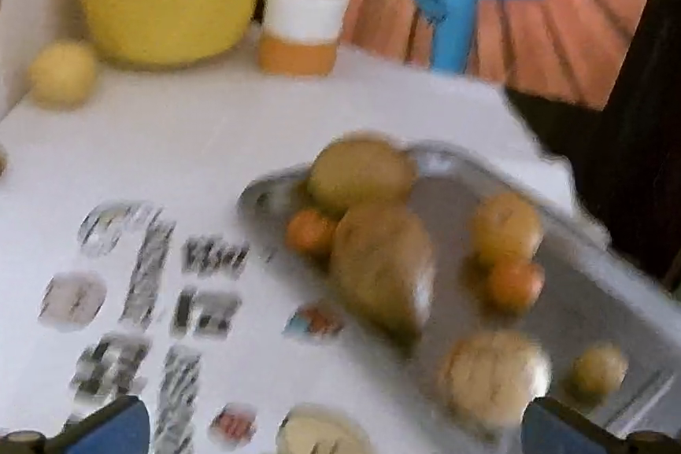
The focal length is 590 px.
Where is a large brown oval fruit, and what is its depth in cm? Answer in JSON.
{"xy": [354, 171], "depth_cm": 35.6}
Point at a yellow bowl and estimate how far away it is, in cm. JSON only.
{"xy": [144, 24], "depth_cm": 46.7}
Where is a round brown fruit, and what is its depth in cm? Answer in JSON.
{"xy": [508, 230], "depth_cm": 34.3}
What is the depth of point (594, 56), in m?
0.914
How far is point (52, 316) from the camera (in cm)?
26.8
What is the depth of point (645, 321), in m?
0.337
